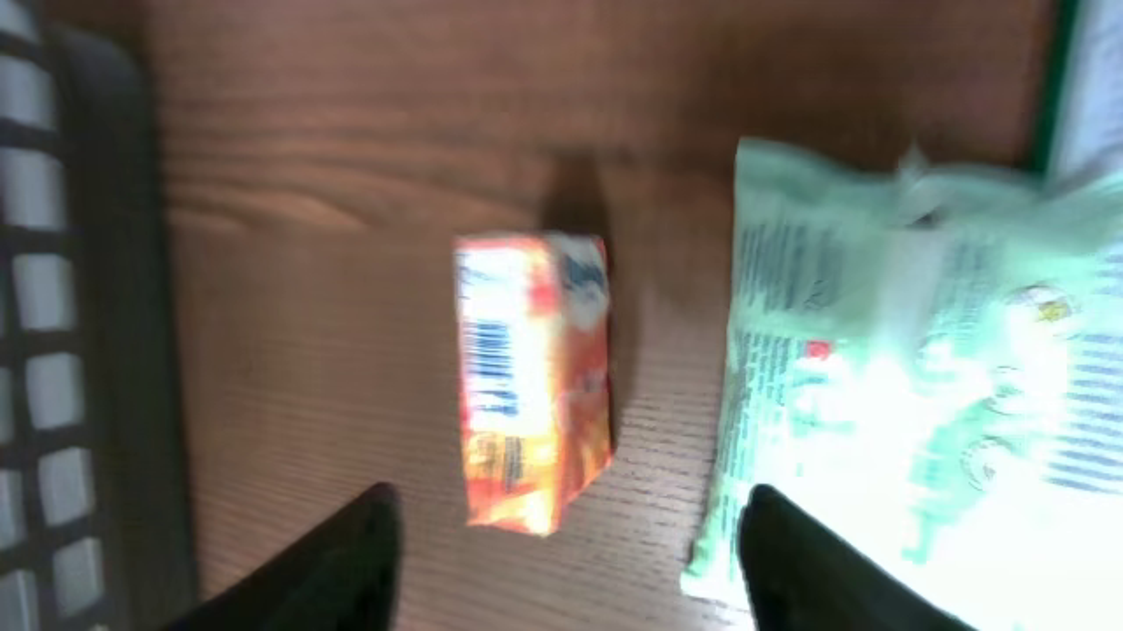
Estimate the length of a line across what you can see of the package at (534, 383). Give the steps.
Real size ≈ 7.2 cm
Edges: (531, 236), (539, 533)
Apparent size = √((539 − 531)² + (533 − 236)²) = 297 px
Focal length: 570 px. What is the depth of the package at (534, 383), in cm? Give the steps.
Distance from the camera = focal length × real size / apparent size = 570 × 7.2 / 297 = 13.8 cm
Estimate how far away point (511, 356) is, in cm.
13.4
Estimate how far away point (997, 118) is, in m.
0.140
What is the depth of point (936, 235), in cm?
12.2
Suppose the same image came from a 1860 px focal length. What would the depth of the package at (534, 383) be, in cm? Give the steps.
Distance from the camera = focal length × real size / apparent size = 1860 × 7.2 / 297 = 45.1 cm
